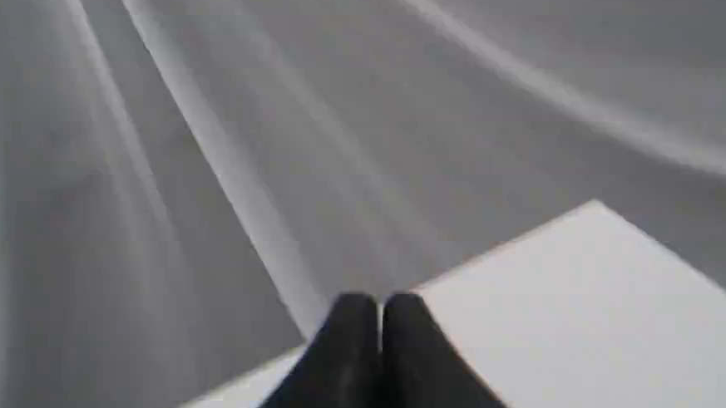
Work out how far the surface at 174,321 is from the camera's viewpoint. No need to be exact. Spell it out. one hundred thirty-nine centimetres
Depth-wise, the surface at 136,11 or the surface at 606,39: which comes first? the surface at 136,11
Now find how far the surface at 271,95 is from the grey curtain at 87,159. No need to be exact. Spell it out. thirty-three centimetres
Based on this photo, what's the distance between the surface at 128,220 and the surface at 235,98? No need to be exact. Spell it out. twenty-nine centimetres
